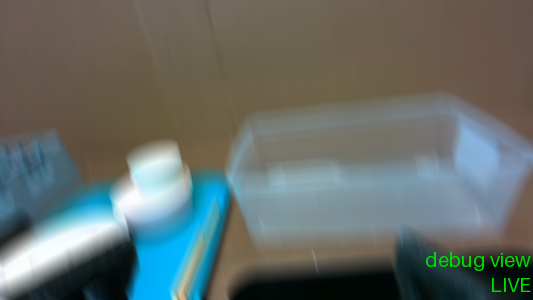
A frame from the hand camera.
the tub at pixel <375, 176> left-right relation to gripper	Right.
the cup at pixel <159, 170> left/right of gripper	Left.
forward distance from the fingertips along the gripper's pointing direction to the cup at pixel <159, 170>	0.253 m.
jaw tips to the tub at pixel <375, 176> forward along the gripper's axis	0.162 m.
